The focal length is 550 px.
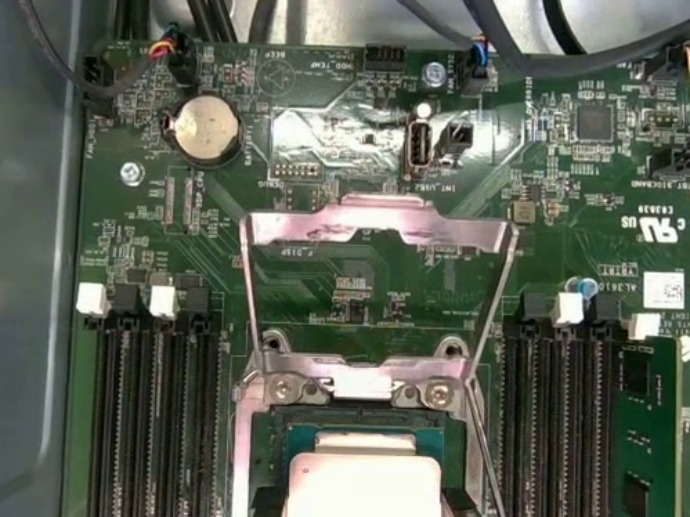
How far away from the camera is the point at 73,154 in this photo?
0.169 meters

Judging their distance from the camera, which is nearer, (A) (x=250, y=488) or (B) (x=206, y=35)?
(A) (x=250, y=488)

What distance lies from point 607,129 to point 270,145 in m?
0.107

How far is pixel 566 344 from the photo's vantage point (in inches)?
6.53

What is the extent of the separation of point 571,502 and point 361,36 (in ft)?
0.543

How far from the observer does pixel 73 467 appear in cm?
16.1

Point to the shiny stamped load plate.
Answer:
(376, 224)

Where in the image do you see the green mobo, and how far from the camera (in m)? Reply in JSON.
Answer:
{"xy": [611, 177], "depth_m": 0.177}

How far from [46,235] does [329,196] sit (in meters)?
0.085

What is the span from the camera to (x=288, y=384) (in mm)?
162

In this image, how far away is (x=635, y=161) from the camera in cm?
17.7

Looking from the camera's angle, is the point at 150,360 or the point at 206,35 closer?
the point at 150,360

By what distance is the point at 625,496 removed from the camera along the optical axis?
155 millimetres

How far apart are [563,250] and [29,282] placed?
0.518 ft

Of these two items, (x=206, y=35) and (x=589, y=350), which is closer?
(x=589, y=350)

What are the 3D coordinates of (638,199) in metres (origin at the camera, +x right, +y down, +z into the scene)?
(0.093, -0.019, 0.176)

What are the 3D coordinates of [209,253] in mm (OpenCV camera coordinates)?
(-42, -1, 171)

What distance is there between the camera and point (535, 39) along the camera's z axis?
194mm

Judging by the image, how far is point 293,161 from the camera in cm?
17.4
